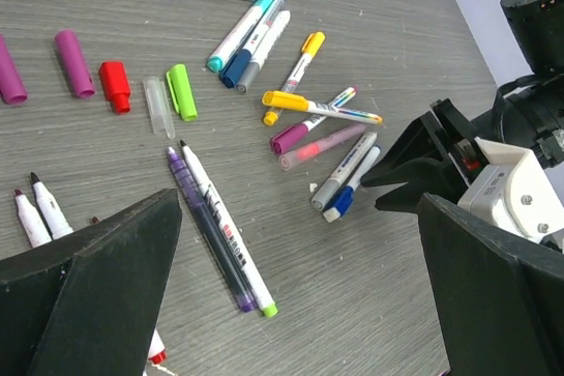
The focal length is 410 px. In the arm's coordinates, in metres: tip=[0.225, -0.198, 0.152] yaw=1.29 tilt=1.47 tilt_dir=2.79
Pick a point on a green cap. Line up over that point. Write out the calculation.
Green cap: at (176, 76)
Where the gripper would land: (161, 278)
Error right in the picture ≈ -0.022 m, after correcting for the viewing angle (in raw pixels, the point is right of the landing spot)
Error up in the picture ≈ 0.137 m
Picture right, in the arm's axes = (cos(yaw), sin(yaw)) = (cos(1.29), sin(1.29)) = (0.277, 0.961)
Picture up, in the arm's axes = (-sin(yaw), cos(yaw)) = (-0.961, 0.277)
Move = error right × picture right + error up × picture up = -0.022 × (0.277, 0.961) + 0.137 × (-0.961, 0.277) = (-0.138, 0.017) m
New position = tip + move = (0.225, -0.198) + (-0.138, 0.017) = (0.087, -0.181) m
Distance to move = √((-0.138)² + 0.017²) = 0.139 m
Lined up already (within 0.02 m)? 0.139 ≥ 0.02, so no
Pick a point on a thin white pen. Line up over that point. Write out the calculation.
Thin white pen: at (261, 293)
Where the gripper would land: (161, 278)
Error right in the picture ≈ 0.065 m
Error up in the picture ≈ 0.000 m
Picture right, in the arm's axes = (cos(yaw), sin(yaw)) = (cos(1.29), sin(1.29)) = (0.277, 0.961)
Picture up, in the arm's axes = (-sin(yaw), cos(yaw)) = (-0.961, 0.277)
Move = error right × picture right + error up × picture up = 0.065 × (0.277, 0.961) + 0.000 × (-0.961, 0.277) = (0.018, 0.062) m
New position = tip + move = (0.225, -0.198) + (0.018, 0.062) = (0.243, -0.136) m
Distance to move = √(0.018² + 0.062²) = 0.065 m
Lined up already (within 0.02 m)? 0.065 ≥ 0.02, so no
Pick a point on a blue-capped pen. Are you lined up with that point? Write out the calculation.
Blue-capped pen: at (342, 202)
Where the gripper would land: (161, 278)
Error right in the picture ≈ 0.134 m
Error up in the picture ≈ 0.083 m
Picture right, in the arm's axes = (cos(yaw), sin(yaw)) = (cos(1.29), sin(1.29)) = (0.277, 0.961)
Picture up, in the arm's axes = (-sin(yaw), cos(yaw)) = (-0.961, 0.277)
Move = error right × picture right + error up × picture up = 0.134 × (0.277, 0.961) + 0.083 × (-0.961, 0.277) = (-0.043, 0.152) m
New position = tip + move = (0.225, -0.198) + (-0.043, 0.152) = (0.182, -0.046) m
Distance to move = √((-0.043)² + 0.152²) = 0.158 m
Lined up (within 0.02 m)? 0.158 ≥ 0.02, so no
